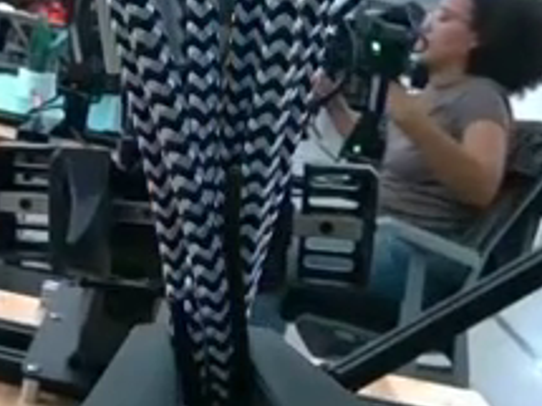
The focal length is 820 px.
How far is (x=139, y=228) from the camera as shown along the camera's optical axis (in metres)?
0.48

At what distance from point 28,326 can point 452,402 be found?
0.38m

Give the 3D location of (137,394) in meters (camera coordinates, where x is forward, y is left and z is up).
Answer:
(0.082, 0.014, -0.020)

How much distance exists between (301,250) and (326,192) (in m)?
0.03

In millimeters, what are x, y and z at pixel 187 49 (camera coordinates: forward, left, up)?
(90, 9, 17)

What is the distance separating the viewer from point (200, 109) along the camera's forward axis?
0.09 meters

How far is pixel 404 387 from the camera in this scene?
0.74m

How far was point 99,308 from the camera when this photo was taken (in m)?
0.58

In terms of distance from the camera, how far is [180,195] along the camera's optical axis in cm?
9.1

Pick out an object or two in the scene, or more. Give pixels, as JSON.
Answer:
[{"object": "grey braided cable", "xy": [213, 74]}]

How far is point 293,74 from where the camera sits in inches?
3.66

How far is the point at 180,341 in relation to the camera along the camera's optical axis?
0.09 meters

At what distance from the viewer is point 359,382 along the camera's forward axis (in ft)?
2.02
